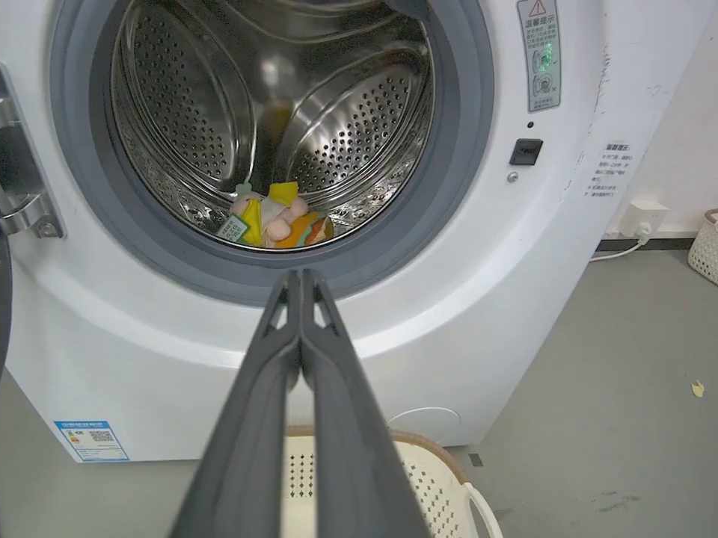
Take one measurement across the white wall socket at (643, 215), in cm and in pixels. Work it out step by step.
Real size ≈ 10.8 cm
Edges: (632, 237), (651, 201)
Size in the image = √((651 − 632)² + (237 − 201)²) = 41 px
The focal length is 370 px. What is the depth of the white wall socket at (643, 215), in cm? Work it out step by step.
Depth = focal length × real size / size in the image = 370 × 10.8 / 41 = 97.5 cm
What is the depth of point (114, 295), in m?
0.379
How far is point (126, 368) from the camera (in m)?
0.417
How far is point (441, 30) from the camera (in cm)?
26.0
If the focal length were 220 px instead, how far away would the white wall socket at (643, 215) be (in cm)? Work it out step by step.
Depth = focal length × real size / size in the image = 220 × 10.8 / 41 = 58.0 cm
